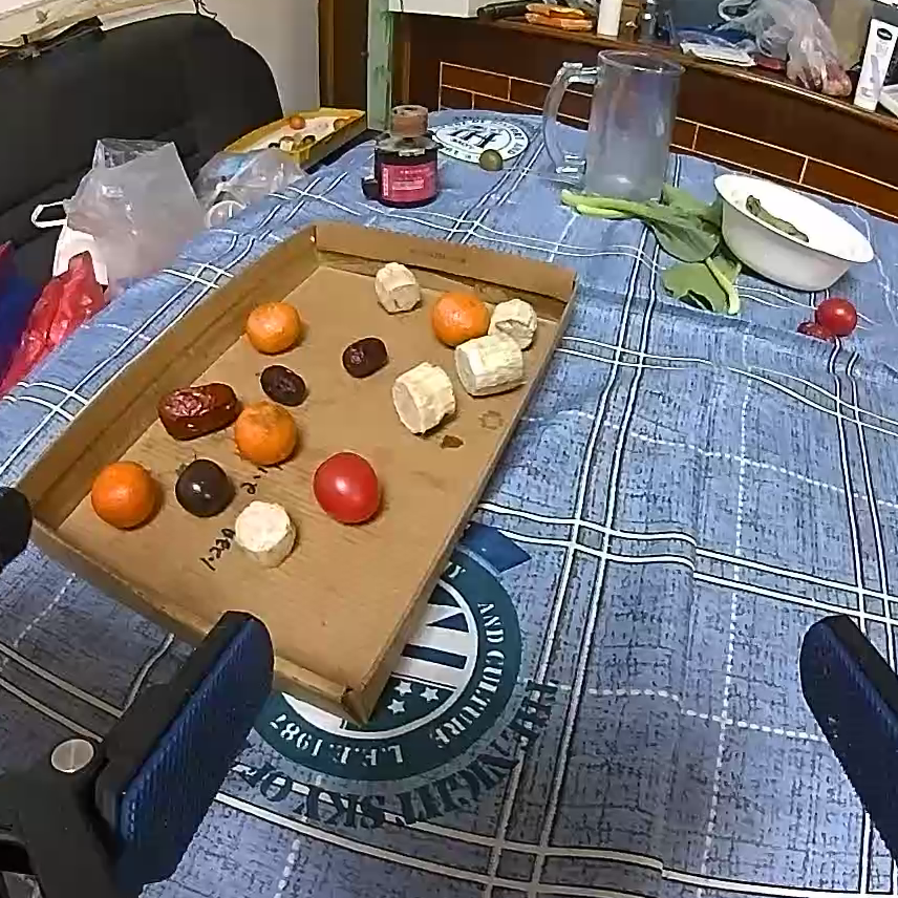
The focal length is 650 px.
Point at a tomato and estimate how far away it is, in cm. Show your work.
Location: (344, 486)
Opposite edges: (322, 462), (374, 514)
Span in the image = √((374 − 322)² + (514 − 462)²) = 74 px
Actual span ≈ 3.3 cm
Depth = focal length × actual span / span in the image = 650 × 3.3 / 74 = 29.0 cm
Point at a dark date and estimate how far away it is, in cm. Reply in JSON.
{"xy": [198, 410], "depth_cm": 30.7}
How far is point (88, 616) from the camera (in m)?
0.233
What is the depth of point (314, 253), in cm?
45.0
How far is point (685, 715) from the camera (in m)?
0.239
